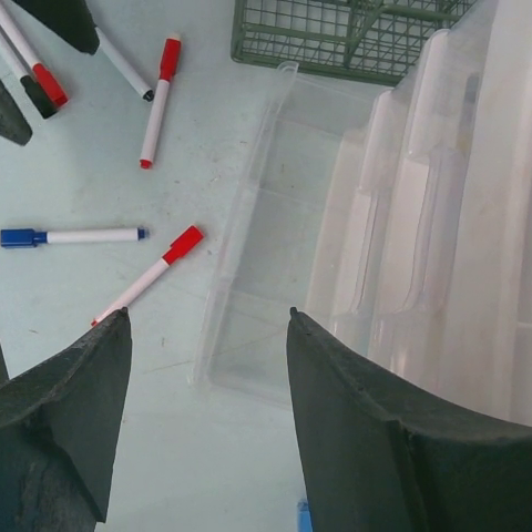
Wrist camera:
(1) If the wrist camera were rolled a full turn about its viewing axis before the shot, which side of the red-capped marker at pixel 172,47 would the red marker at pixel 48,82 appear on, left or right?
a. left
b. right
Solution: a
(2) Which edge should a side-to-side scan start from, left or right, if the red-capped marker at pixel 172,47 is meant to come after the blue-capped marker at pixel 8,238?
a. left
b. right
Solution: a
